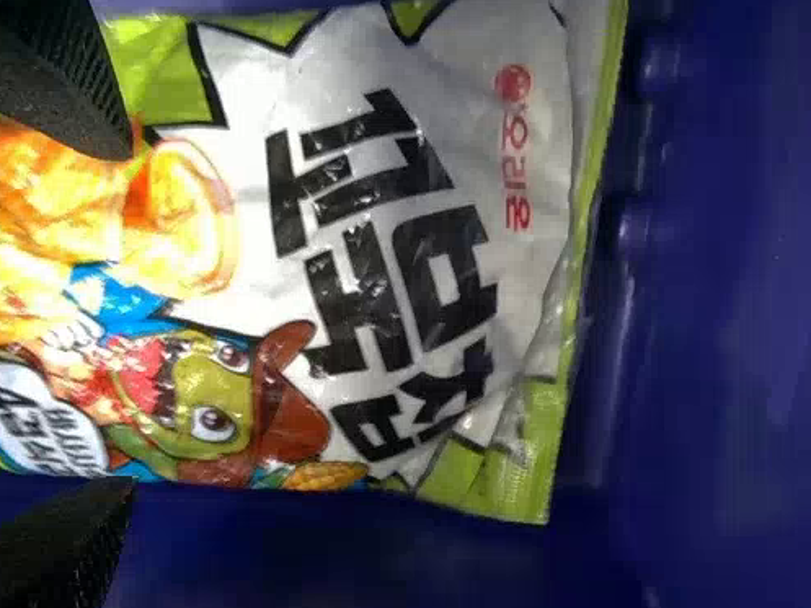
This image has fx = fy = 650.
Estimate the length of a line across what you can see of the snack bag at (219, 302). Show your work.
Physical size: about 14.1 cm
Opposite edges: (205, 482), (243, 16)
Apparent size = sqrt((243 - 205)^2 + (482 - 16)^2) = 468 px
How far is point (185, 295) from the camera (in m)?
0.18
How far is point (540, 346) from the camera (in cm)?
19.6
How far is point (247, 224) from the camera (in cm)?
17.5
